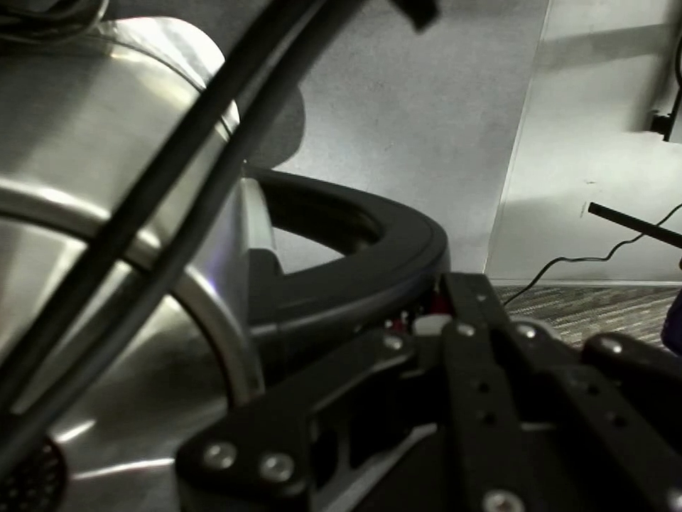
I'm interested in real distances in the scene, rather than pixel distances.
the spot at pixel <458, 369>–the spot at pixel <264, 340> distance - 5 centimeters
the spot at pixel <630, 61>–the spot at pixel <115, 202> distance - 165 centimeters
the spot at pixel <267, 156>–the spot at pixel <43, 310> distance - 25 centimeters
